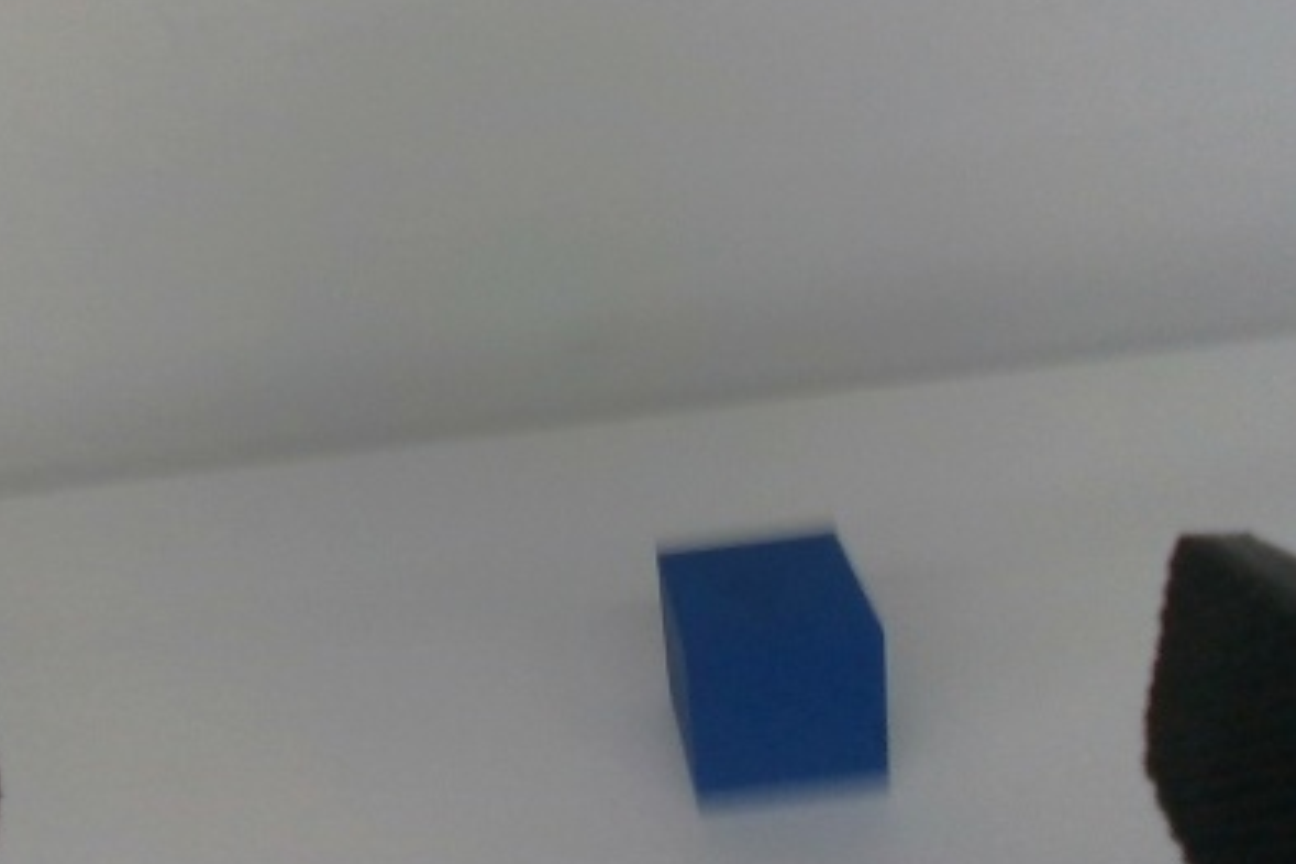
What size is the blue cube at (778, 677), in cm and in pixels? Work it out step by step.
Physical size: about 6.3 cm
Edges: (762, 542), (791, 785)
Apparent size = sqrt((791 - 762)^2 + (785 - 542)^2) = 245 px
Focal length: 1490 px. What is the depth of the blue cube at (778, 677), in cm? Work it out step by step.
Depth = focal length * physical size / apparent size = 1490 * 6.3 / 245 = 38.3 cm
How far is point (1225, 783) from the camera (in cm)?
10.9
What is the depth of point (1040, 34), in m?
0.596
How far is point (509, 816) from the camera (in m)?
0.403
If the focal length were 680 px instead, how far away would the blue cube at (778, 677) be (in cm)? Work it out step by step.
Depth = focal length * physical size / apparent size = 680 * 6.3 / 245 = 17.5 cm
